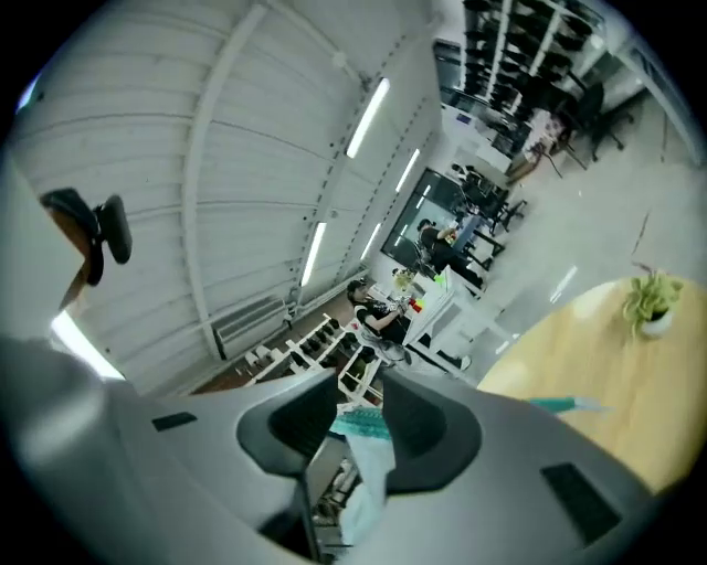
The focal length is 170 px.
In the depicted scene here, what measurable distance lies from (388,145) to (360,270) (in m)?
3.429

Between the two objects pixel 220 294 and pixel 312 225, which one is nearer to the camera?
pixel 220 294

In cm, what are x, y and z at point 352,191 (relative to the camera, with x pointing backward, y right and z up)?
(-314.2, -8.2, 196.3)

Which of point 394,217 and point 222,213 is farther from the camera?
point 394,217

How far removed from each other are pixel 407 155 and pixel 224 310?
540.9 centimetres

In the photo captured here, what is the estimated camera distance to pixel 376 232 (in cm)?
460.5

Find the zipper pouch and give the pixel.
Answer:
(370,462)

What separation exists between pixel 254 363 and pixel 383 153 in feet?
15.408

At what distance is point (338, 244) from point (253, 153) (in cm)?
289.4

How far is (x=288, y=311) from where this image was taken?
3315mm

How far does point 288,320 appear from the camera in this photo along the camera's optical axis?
3015mm

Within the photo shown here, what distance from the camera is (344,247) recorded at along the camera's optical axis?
175.13 inches

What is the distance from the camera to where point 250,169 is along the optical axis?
135.5cm

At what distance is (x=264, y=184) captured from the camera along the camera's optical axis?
161.4 centimetres

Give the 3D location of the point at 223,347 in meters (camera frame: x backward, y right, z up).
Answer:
(-2.137, -2.102, -0.948)

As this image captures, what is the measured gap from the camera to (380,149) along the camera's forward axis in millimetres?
2867

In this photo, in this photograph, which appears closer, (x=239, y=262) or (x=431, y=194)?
(x=239, y=262)

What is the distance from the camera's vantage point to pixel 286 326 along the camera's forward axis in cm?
339.0
